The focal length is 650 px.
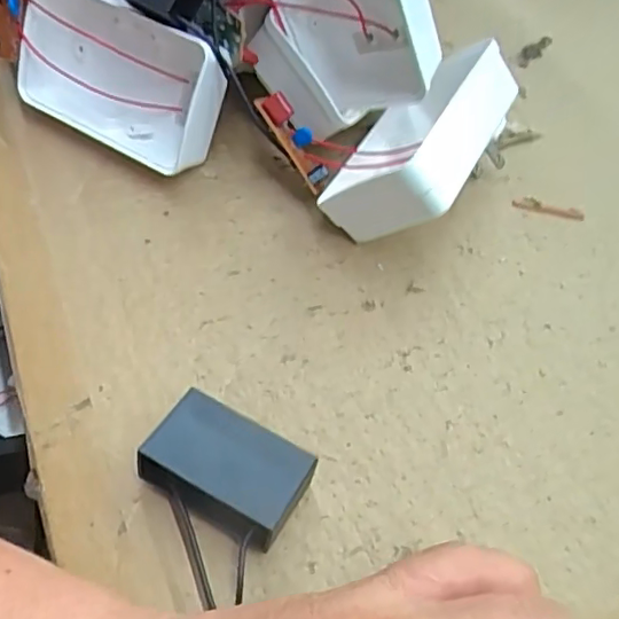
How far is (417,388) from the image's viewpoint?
238mm

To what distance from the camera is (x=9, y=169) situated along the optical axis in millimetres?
282

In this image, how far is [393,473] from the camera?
219 mm

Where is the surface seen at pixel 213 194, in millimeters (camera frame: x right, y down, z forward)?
(-42, -50, 284)

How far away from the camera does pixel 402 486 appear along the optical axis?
21.8cm

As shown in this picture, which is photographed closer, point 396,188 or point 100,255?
point 396,188

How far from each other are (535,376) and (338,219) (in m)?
0.097

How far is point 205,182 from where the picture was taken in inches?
11.34

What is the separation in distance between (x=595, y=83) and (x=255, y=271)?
22.6 cm

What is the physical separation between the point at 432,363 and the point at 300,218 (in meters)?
0.086

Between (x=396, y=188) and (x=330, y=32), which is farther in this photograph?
(x=330, y=32)

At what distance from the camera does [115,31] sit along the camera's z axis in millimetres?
275

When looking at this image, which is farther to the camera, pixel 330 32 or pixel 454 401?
pixel 330 32

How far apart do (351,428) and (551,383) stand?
79mm

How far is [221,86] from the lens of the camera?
0.271m

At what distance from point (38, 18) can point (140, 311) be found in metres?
0.139

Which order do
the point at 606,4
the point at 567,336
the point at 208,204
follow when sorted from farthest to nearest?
the point at 606,4 > the point at 208,204 > the point at 567,336

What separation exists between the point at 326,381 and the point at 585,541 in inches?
3.95

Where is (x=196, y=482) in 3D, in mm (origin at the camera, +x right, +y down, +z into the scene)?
(-33, 51, 191)

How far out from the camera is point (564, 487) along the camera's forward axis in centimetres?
22.1

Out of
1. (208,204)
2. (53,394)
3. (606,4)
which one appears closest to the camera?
(53,394)

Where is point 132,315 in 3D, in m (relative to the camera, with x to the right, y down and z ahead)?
(-0.067, 0.002, 0.247)

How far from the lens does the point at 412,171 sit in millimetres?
226
